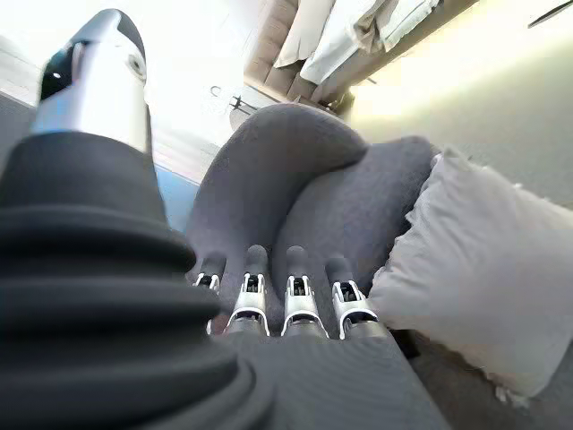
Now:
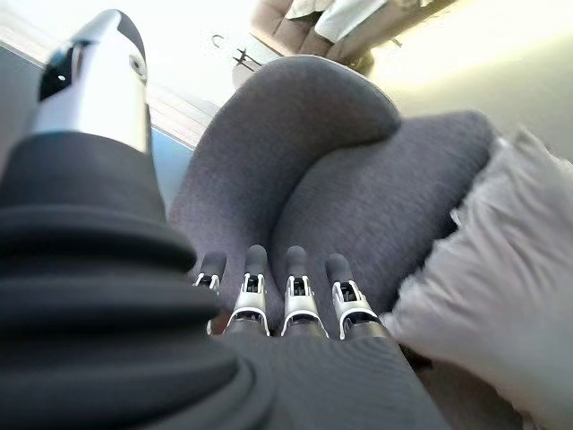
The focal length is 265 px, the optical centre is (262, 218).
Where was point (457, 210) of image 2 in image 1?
[410, 211]
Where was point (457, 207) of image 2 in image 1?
[411, 209]
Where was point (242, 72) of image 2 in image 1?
[238, 115]
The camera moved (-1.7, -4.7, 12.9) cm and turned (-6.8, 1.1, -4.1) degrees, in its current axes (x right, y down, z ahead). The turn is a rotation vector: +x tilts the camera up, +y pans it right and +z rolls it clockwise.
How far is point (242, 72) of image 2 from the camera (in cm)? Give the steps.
In image 1: (238, 115)
Lens distortion: small
Corrected for the turn = (238, 115) rotated by (6.8, -1.1, 4.1) degrees = (240, 75)
Parallax in y = 75 - 72 = 3 px, too small to triangulate
Depth ~ 186.9 cm
